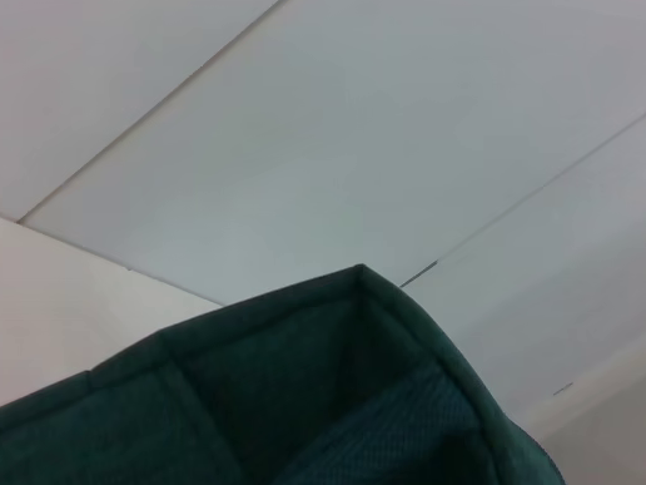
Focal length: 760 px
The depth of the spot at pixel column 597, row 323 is 1.132 meters.
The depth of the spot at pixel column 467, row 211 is 0.668 meters.
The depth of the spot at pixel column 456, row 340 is 0.924 meters.
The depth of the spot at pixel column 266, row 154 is 0.489 meters.
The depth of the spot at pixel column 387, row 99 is 0.497 meters.
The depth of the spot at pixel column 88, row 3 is 0.351 meters.
